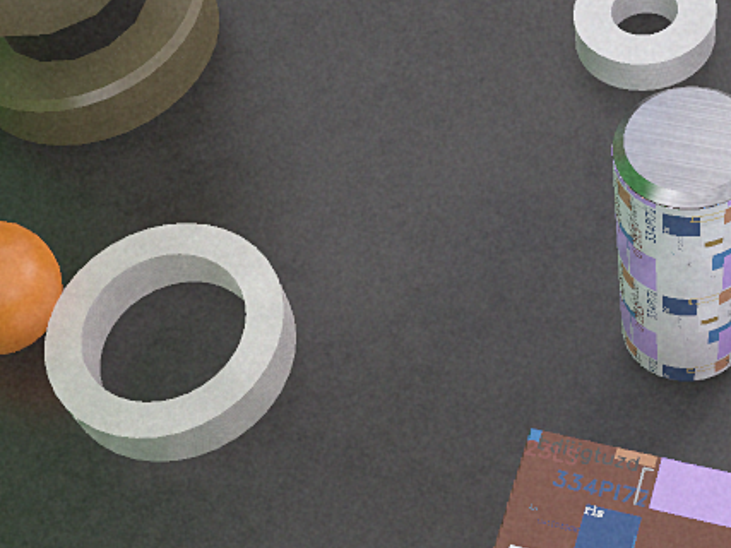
Question: Figure out the depth difference between the spot at column 194, row 244 and the closer can near column 689, row 228
Answer: approx. 0.156 m

Question: For this image, determine the depth of the spot at column 84, row 279.
Answer: approx. 0.621 m

Question: Tell me the distance from the viewpoint to the spot at column 21, row 343.
Answer: approx. 0.613 m

Question: What's the z-distance of the spot at column 322, row 488 from the camera?
Answer: approx. 0.568 m

Question: which is nearer, the spot at column 656, row 190 or the spot at column 415, row 89
Answer: the spot at column 656, row 190

